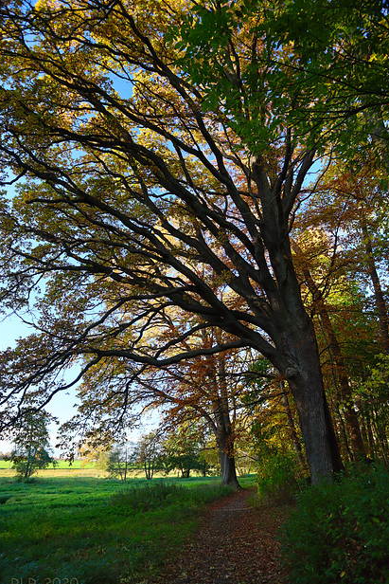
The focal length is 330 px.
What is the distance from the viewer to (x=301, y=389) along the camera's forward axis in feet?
22.9

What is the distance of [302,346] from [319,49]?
214 inches

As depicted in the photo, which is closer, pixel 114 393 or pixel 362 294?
pixel 114 393

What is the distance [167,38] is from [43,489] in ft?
98.4

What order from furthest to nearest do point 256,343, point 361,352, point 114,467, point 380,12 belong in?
point 114,467
point 361,352
point 256,343
point 380,12

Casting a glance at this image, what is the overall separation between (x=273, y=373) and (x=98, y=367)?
6534 millimetres

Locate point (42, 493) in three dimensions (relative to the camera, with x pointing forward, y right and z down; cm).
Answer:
(2266, -1050, 1386)

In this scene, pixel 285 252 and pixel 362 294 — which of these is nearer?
pixel 285 252

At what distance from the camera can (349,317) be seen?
462 inches

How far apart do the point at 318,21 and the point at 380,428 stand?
684 inches

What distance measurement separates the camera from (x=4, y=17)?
625 cm

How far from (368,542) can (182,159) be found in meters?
7.97

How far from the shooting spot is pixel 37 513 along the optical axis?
499 inches

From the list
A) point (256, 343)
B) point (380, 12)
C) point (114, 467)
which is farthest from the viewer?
point (114, 467)

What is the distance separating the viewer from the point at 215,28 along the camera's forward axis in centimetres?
334

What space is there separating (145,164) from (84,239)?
236cm

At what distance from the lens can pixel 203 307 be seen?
7.68m

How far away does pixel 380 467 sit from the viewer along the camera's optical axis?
368 cm

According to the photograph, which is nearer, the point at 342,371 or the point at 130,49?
the point at 130,49

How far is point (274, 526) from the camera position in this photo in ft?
25.2

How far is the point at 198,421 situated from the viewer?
12.7 metres

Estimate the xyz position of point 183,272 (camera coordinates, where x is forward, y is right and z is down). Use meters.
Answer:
(7.27, -0.25, -0.43)

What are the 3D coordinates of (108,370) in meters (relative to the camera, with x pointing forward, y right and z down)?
(9.68, -2.53, 2.29)
